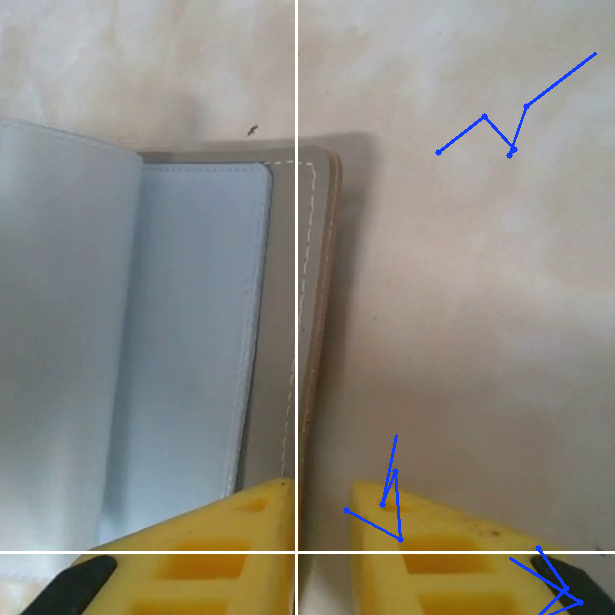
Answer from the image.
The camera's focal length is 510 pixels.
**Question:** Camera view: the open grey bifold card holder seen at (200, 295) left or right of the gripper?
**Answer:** left

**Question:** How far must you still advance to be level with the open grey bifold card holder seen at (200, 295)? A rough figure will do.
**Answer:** 23 mm

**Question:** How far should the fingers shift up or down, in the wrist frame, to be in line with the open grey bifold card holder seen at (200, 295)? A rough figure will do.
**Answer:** 32 mm up

